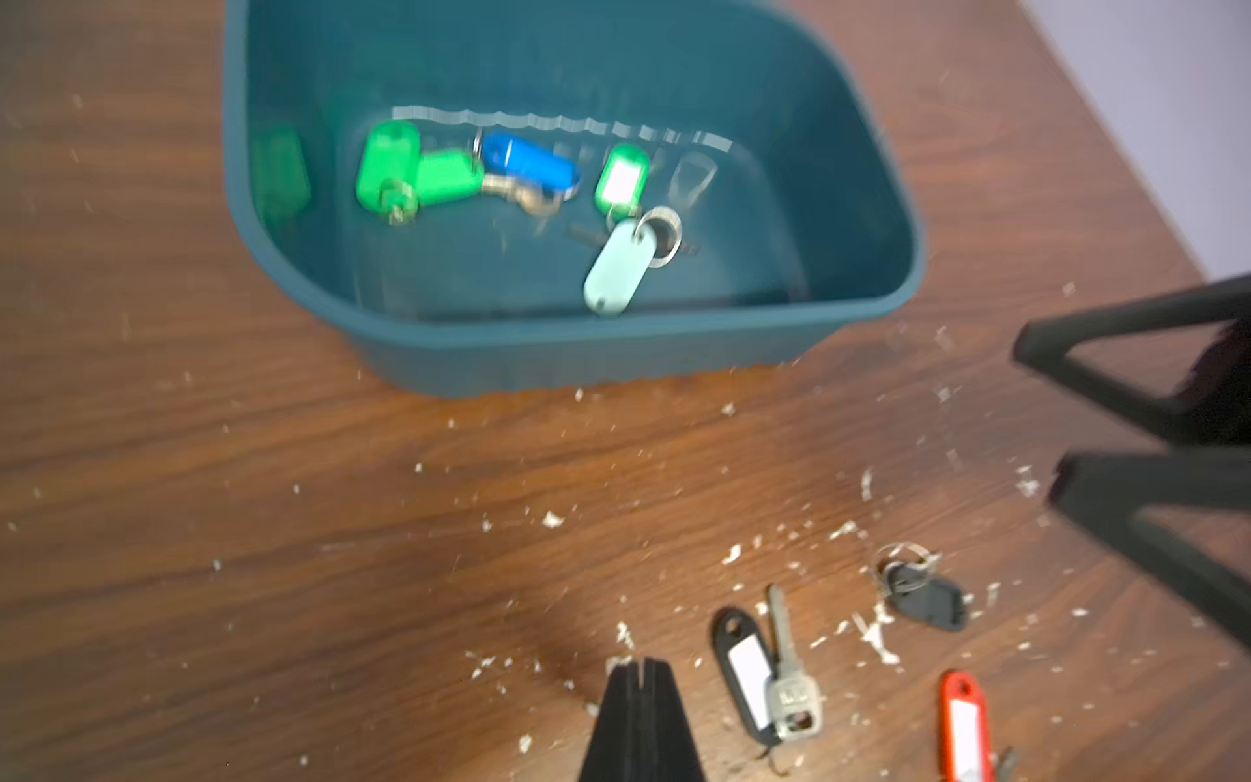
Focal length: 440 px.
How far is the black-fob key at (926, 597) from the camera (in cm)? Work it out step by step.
Physical size ≈ 2.3 cm
Opposite edges: (917, 620), (935, 576)
Apparent size = sqrt((935 - 917)^2 + (620 - 576)^2) = 48 px
Depth = focal length * physical size / apparent size = 440 * 2.3 / 48 = 21.1 cm
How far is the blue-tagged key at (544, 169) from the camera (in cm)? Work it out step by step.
Physical size ≈ 4.9 cm
Opposite edges: (481, 145), (581, 183)
Apparent size = sqrt((581 - 481)^2 + (183 - 145)^2) = 107 px
Depth = focal length * physical size / apparent size = 440 * 4.9 / 107 = 20.1 cm
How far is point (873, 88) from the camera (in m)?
0.355
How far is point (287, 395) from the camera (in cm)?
16.0
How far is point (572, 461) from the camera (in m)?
0.183
